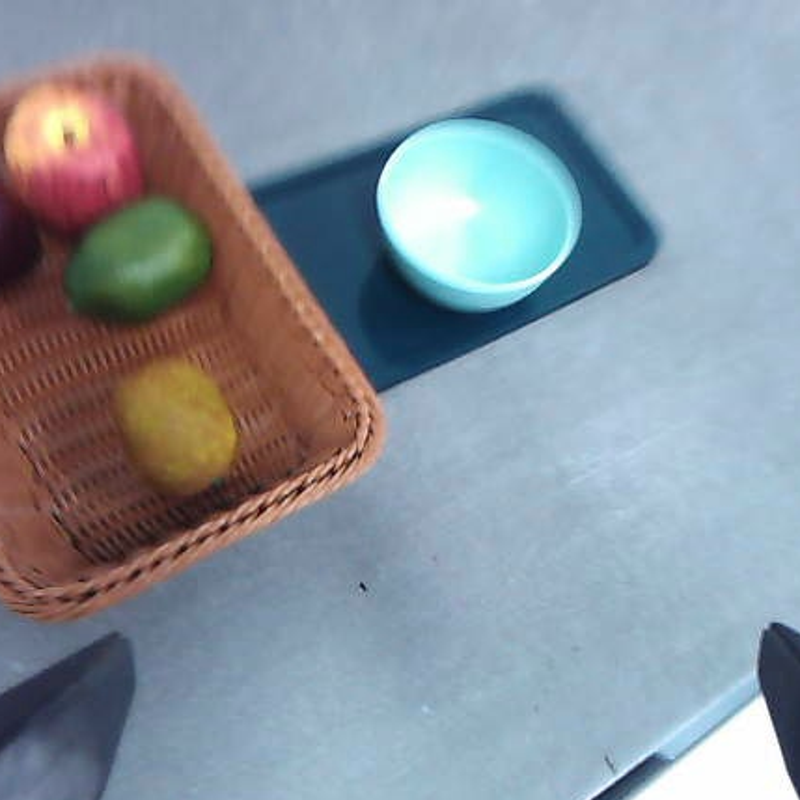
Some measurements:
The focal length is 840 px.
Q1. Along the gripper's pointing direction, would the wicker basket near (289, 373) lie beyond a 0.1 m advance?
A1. Yep

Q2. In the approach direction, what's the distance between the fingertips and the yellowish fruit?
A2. Roughly 0.287 m

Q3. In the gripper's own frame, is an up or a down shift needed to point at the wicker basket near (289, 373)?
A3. Down

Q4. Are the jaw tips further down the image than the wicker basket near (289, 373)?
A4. Yep

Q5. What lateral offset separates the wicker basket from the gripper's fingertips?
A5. Left by 0.089 m

